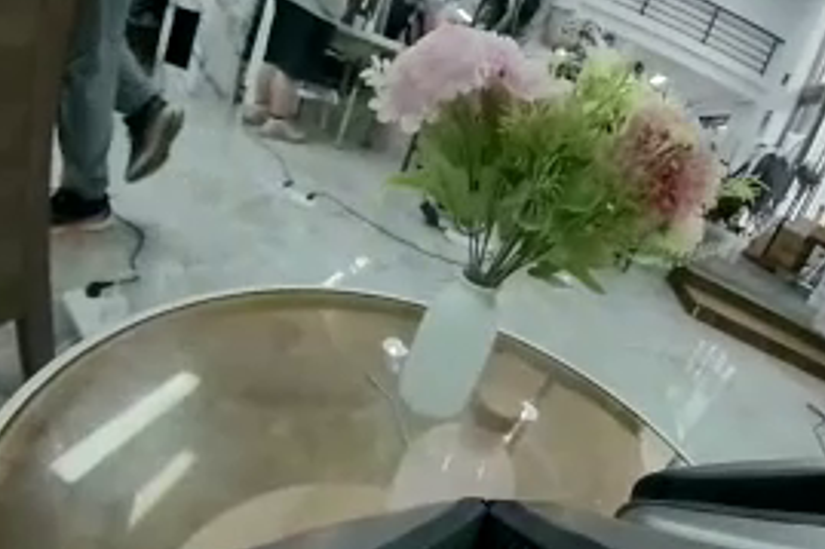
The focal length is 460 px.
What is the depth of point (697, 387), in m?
1.754
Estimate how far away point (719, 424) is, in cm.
154.8
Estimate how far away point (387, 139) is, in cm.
314.7
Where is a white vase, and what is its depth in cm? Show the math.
Position in the image: (461, 323)
Edges: (415, 335), (486, 364)
Size in pixels = √((486 - 415)² + (364 - 335)²) = 77 px
Actual size ≈ 6.0 cm
Distance from the camera = focal length × actual size / size in pixels = 460 × 6.0 / 77 = 35.8 cm
